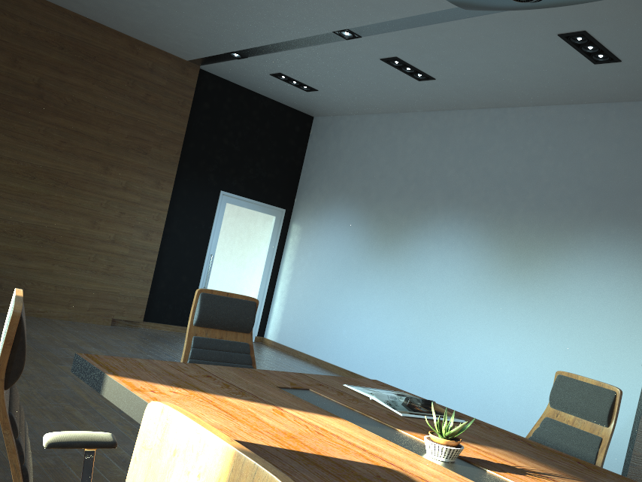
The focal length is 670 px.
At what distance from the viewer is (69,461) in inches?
146

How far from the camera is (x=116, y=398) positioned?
2405 millimetres

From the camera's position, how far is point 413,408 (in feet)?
10.2

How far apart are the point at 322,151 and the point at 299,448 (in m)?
8.63

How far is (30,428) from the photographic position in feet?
13.5

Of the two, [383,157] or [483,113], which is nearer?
[483,113]

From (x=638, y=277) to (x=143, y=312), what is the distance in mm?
6271

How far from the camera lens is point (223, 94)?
385 inches

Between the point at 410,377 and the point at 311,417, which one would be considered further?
the point at 410,377

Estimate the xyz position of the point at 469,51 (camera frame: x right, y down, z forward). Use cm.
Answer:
(142, -181, 646)

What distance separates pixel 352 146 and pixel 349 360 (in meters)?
3.16

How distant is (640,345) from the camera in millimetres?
6112

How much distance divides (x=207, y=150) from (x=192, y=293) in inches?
81.7

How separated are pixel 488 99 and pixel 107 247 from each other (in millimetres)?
5141

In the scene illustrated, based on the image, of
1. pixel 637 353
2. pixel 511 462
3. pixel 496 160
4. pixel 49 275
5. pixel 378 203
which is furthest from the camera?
pixel 378 203

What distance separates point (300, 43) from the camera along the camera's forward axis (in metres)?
7.44

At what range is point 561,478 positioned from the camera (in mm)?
2414

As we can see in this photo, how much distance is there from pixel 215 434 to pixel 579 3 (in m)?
2.29

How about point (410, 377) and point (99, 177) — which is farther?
point (99, 177)

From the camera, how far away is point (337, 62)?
775 cm

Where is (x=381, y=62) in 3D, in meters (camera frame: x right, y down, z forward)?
(0.66, -1.95, 7.38)

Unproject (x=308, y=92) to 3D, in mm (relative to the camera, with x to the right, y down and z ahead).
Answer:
(-168, -2049, 9411)

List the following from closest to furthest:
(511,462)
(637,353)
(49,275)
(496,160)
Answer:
1. (511,462)
2. (637,353)
3. (496,160)
4. (49,275)
